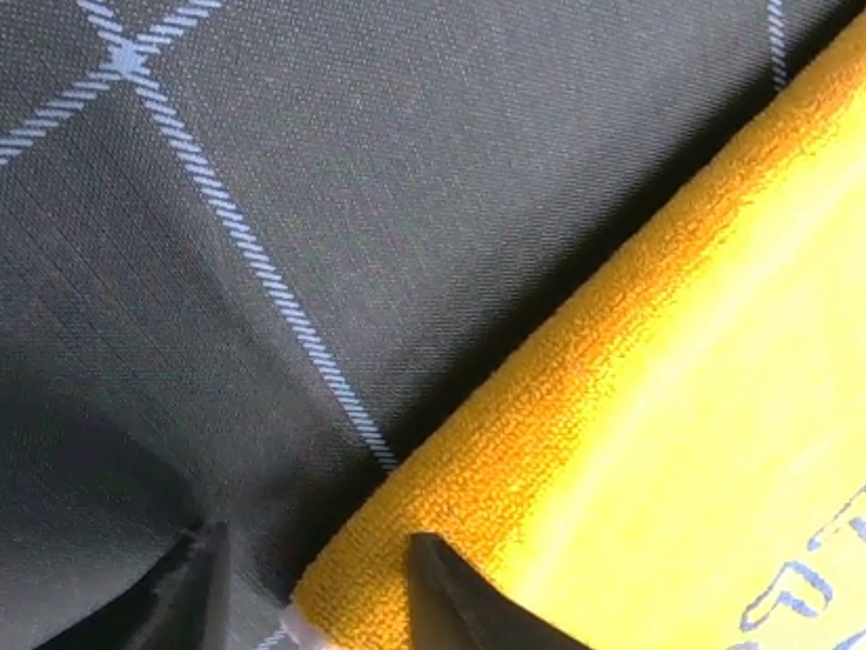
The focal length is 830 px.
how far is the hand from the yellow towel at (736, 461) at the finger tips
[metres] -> 0.115
